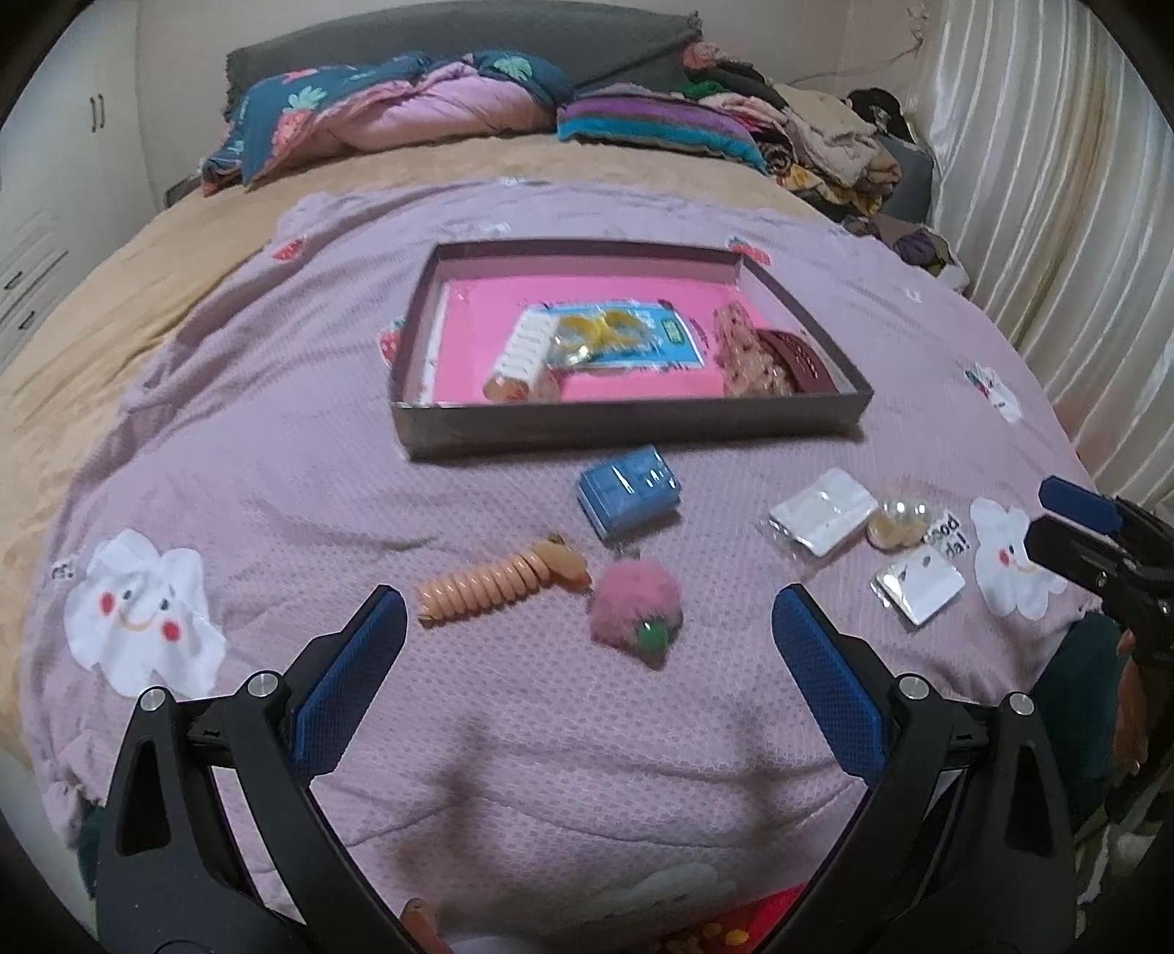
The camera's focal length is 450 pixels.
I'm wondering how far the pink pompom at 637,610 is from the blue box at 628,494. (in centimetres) 6.2 cm
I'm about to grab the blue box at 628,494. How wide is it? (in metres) 0.046 m
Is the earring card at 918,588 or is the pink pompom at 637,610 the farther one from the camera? the earring card
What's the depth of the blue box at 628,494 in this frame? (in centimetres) 21.1 cm
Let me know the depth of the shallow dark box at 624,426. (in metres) 0.241 m
